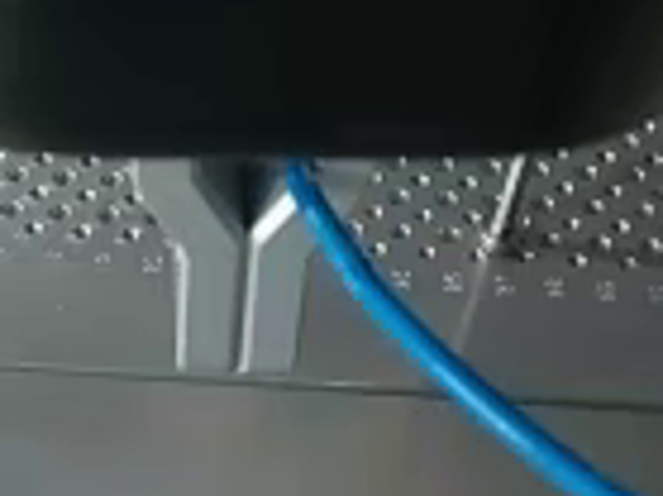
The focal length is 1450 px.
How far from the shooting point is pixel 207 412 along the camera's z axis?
53.0cm

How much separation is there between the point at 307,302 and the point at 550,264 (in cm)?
10.2

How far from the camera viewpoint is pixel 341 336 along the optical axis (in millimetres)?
562

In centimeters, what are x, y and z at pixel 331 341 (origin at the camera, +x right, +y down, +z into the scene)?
(0.0, 3.6, 56.0)

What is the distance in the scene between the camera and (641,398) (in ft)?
1.84

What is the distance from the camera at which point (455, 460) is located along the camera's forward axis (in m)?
0.53

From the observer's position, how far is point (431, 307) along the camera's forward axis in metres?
0.58

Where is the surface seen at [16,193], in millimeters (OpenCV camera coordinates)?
(-130, -23, 590)

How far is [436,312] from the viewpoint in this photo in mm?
576

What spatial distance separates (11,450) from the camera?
508 millimetres

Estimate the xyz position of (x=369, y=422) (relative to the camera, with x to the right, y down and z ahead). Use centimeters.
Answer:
(1.4, 6.4, 53.7)

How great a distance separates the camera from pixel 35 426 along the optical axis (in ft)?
1.69

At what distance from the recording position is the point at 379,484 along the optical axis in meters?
0.52

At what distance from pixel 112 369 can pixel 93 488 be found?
53 mm
